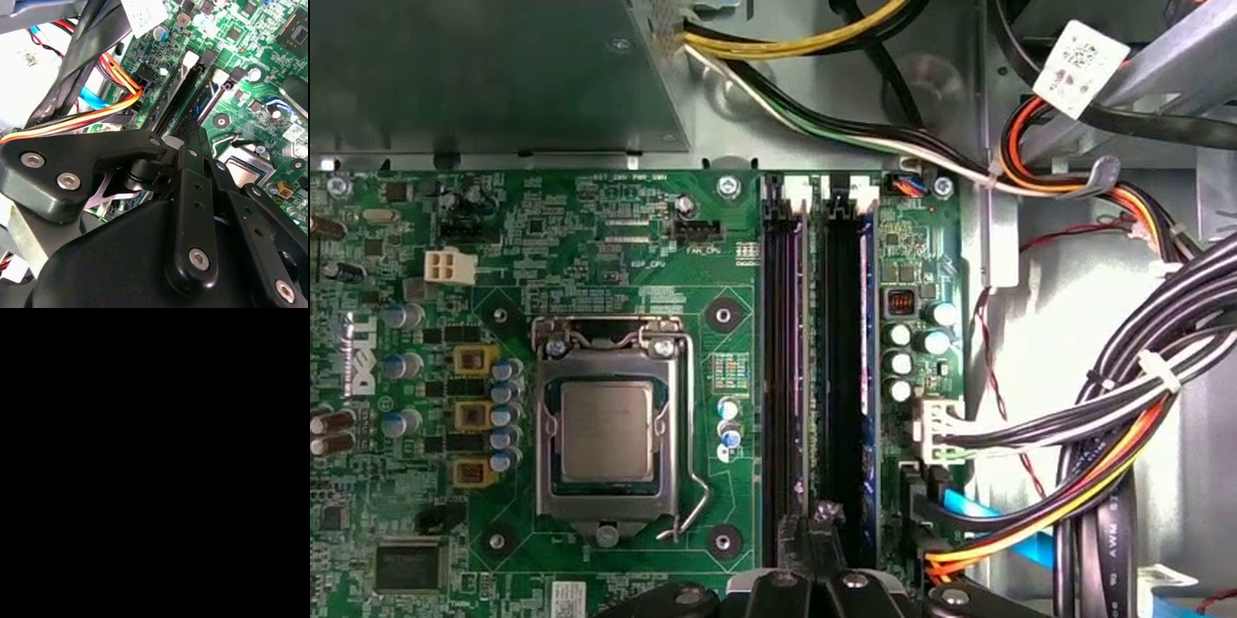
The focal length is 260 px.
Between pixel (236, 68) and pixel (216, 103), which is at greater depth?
pixel (216, 103)
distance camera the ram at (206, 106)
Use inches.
roughly 6 inches
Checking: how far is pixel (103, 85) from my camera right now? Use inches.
roughly 7 inches
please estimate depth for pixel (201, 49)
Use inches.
roughly 6 inches
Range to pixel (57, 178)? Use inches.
roughly 3 inches
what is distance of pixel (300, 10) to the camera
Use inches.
roughly 5 inches
